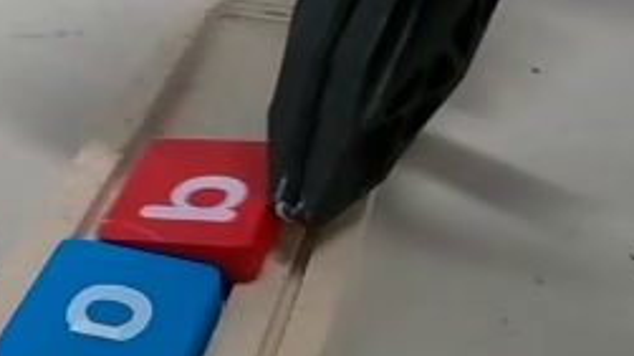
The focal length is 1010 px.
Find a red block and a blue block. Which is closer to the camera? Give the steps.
Red block: pixel (190, 200), depth ≈ 18.6 cm
Blue block: pixel (112, 319), depth ≈ 16.4 cm
Compare the depths: 16.4 < 18.6
Answer: blue block
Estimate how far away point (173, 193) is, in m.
0.187
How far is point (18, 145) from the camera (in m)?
0.221
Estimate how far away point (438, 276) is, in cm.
18.8
